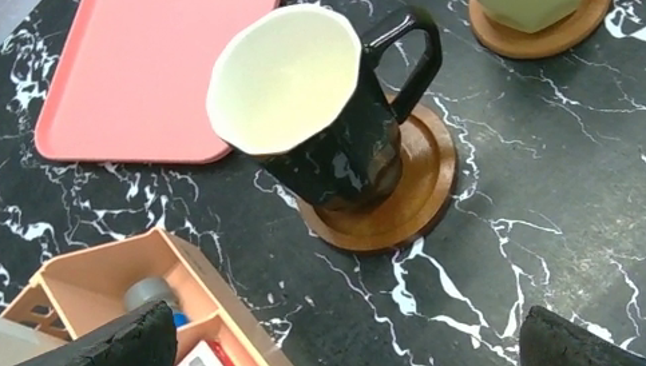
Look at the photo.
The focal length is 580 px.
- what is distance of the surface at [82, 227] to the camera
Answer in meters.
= 0.478
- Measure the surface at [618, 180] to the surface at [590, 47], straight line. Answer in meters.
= 0.092
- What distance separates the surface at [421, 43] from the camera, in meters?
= 0.412
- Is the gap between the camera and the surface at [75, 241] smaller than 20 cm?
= No
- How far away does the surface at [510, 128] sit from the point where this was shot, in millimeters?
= 359
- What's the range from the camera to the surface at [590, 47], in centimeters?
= 35.8
